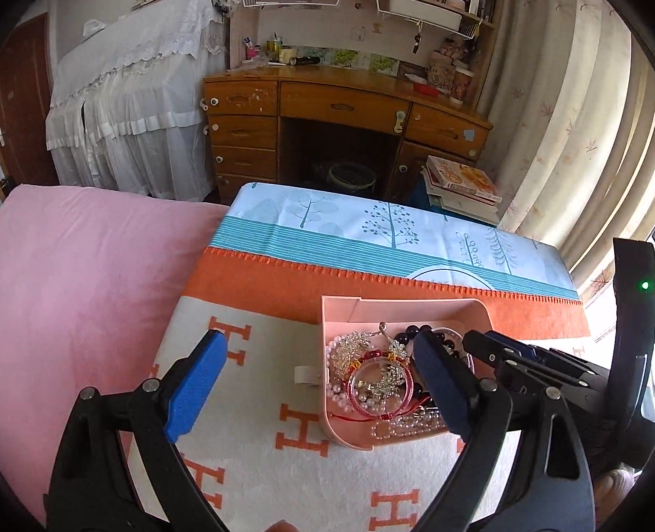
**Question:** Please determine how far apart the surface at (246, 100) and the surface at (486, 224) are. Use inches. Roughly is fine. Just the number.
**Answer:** 40

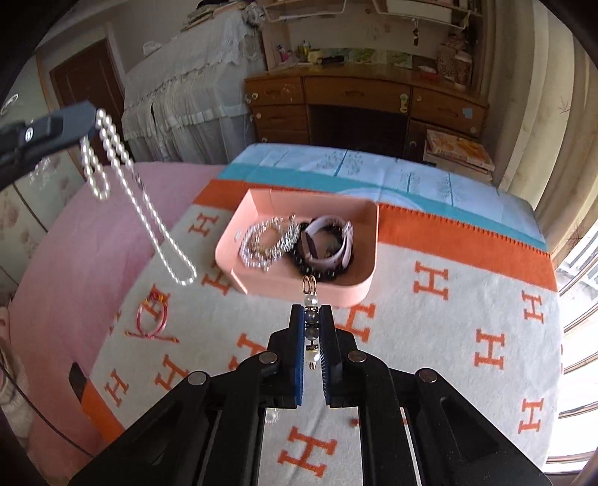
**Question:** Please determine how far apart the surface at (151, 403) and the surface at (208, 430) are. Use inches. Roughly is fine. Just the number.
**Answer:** 10

